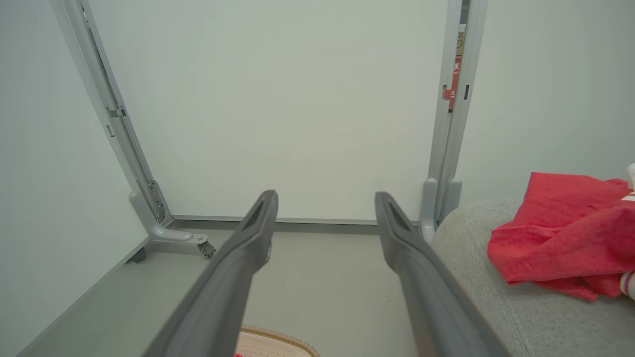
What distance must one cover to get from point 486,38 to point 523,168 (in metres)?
0.371

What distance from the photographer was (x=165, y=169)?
0.856m

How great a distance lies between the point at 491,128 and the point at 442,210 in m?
0.270

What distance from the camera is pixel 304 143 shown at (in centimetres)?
73.3

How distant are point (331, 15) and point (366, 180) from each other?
1.493 feet

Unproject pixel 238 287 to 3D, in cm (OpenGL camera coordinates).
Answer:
(-2.3, -3.2, -7.2)

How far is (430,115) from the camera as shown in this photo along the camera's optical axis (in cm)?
64.7

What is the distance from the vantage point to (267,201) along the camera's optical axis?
100 mm

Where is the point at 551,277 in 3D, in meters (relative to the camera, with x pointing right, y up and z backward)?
(0.233, -0.099, -0.231)

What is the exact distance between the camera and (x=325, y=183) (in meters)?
0.783

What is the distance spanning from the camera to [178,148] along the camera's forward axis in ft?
2.650

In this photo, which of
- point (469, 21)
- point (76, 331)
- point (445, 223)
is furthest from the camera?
point (76, 331)

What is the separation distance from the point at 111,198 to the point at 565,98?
125.6cm

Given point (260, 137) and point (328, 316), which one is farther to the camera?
point (260, 137)

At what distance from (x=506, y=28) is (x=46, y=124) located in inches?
43.03

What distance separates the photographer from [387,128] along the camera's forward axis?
2.227 ft

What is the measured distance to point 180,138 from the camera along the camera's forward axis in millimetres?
791

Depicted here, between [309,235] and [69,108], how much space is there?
30.48 inches

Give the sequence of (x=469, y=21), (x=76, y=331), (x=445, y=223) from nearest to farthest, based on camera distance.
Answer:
(x=445, y=223) < (x=469, y=21) < (x=76, y=331)

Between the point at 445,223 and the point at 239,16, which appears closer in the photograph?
the point at 445,223

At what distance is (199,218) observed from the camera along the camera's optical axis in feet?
3.083

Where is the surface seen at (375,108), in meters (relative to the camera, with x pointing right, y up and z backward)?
(0.160, 0.190, -0.660)
